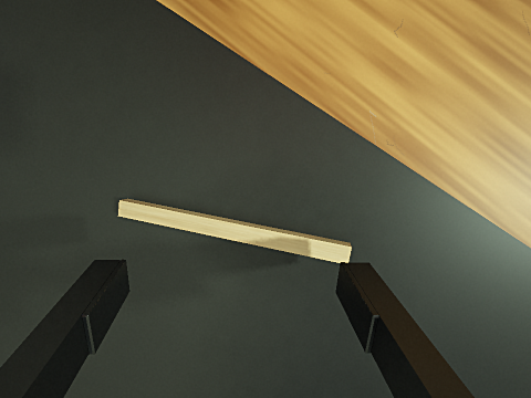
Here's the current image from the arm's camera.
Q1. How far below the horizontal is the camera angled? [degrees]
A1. 79 degrees.

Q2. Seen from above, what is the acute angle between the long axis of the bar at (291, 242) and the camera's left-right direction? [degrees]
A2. 9 degrees.

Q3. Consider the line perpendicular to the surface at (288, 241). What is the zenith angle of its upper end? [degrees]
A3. 1 degree.

